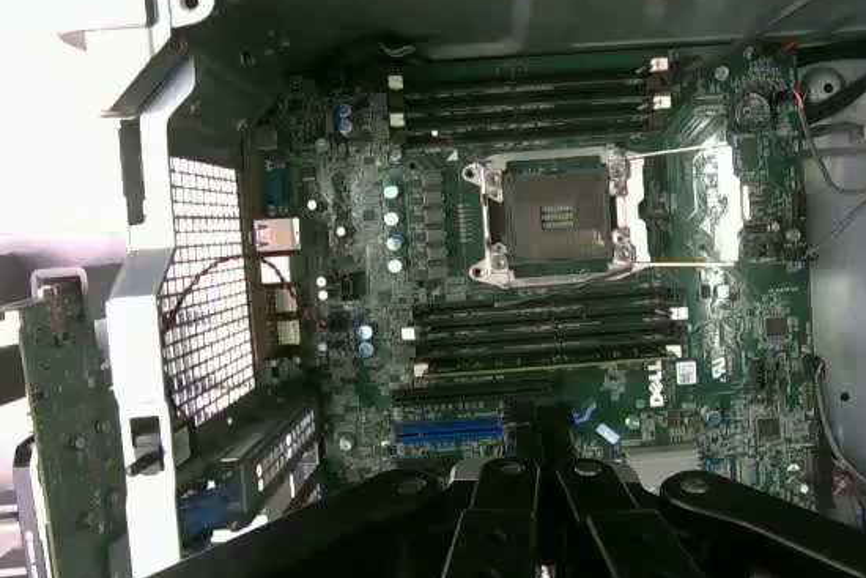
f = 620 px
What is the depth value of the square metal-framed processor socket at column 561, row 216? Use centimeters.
34.9

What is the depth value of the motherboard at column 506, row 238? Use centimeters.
34.9

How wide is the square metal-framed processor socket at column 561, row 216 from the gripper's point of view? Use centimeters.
8.5

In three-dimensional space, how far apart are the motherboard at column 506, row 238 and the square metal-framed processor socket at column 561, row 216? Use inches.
1.3

